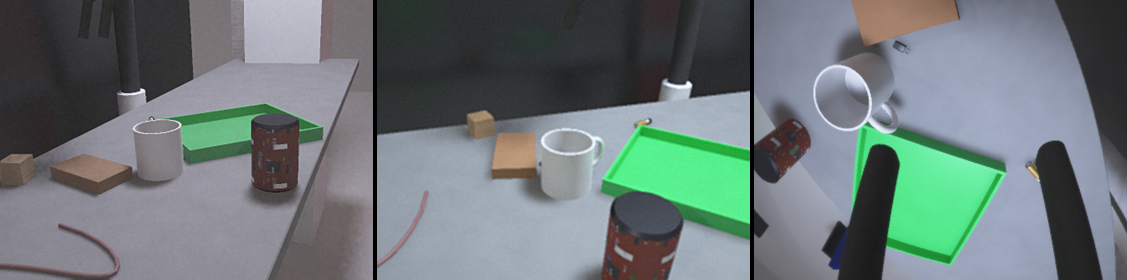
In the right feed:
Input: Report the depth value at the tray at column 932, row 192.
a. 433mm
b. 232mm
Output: a
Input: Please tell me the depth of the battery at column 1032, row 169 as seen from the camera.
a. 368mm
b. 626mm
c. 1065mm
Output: a
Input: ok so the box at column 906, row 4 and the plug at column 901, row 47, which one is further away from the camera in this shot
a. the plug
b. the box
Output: a
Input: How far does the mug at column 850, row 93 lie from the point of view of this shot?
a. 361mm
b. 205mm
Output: a
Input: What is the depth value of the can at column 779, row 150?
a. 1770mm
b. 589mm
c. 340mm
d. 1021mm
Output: c
